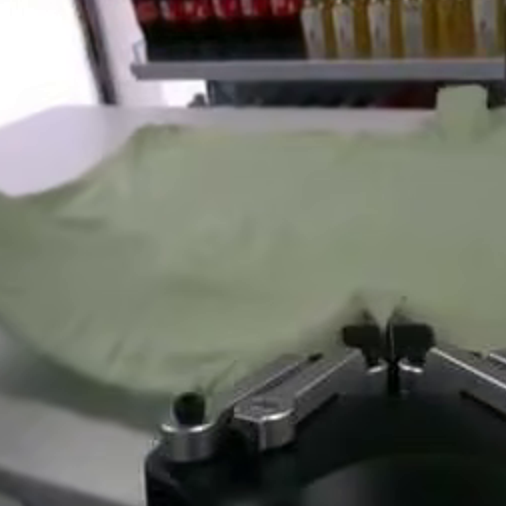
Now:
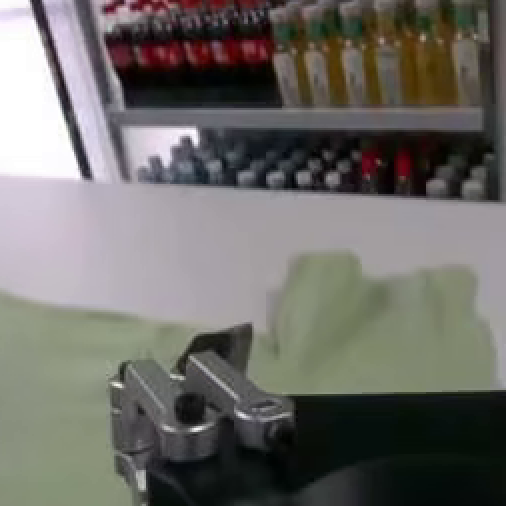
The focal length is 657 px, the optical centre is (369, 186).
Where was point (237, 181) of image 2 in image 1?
hidden
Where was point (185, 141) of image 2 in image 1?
[198, 98]
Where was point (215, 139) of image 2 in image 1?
[229, 95]
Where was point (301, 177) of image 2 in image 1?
hidden
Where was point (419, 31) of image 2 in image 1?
out of view
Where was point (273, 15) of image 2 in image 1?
out of view
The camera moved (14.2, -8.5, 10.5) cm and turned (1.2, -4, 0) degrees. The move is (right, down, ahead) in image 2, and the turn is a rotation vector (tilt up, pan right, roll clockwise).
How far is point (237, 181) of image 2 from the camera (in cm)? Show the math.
Same point in image 1: hidden, so can't triangulate
Depth ≈ 146.4 cm
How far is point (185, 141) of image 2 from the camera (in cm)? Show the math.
Same point in image 1: (198, 98)
Lens distortion: small
Without the rotation = (198, 98) rotated by (-1.2, 4, 0) degrees = (247, 113)
Disparity in x = 247 − 185 = 62 px
Pixels from centre = 247 − 369 = -122 px
Depth = (focal length × move right − pixels from centre × move ahead) / disparity = (657 × 14.2 − (-122) × 10.5) / 62 = (9329.4 − (-1281)) / 62 = 10610.4 / 62 = 171.1 cm
